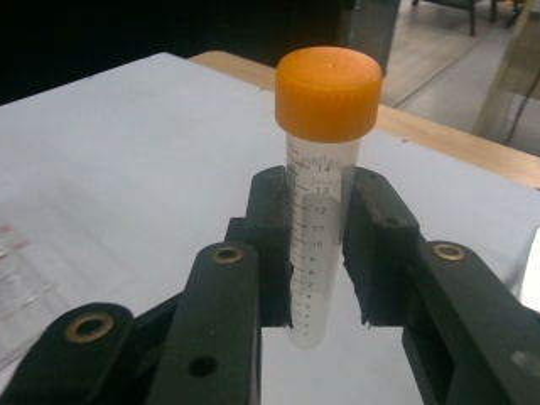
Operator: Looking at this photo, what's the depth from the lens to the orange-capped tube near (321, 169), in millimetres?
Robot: 71 millimetres
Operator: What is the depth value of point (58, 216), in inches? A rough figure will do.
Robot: 12 inches
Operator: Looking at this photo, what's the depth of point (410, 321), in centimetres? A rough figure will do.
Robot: 8 centimetres
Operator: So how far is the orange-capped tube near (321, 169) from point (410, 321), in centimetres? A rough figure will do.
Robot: 4 centimetres
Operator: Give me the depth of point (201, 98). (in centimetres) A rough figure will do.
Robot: 46 centimetres
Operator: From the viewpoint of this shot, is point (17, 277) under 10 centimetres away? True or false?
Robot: False
